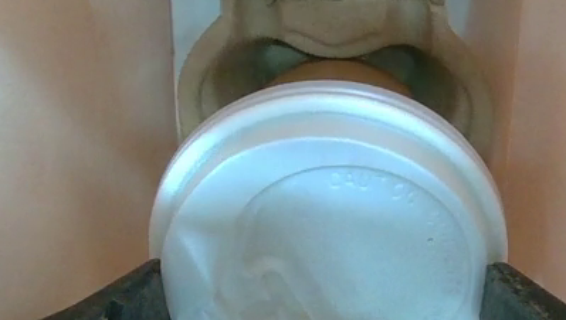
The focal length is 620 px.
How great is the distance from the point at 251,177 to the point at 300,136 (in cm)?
1.4

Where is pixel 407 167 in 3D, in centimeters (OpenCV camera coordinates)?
(2.7, 0.2, 13.2)

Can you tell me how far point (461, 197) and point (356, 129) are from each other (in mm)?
28

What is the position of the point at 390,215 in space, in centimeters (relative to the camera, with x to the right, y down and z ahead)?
(2.5, 1.3, 13.7)

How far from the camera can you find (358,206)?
0.448ft

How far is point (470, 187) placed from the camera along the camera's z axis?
0.136 metres

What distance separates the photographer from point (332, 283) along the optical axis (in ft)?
0.471

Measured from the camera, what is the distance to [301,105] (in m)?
0.134

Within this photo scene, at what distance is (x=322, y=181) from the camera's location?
0.445 ft

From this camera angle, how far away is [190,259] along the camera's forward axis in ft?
0.462

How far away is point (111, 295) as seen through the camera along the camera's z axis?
119mm

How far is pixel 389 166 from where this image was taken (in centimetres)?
13.2

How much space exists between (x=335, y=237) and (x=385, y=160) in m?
0.022

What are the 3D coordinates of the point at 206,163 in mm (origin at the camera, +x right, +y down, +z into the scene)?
(-16, 1, 137)

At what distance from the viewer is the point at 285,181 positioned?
0.136 m
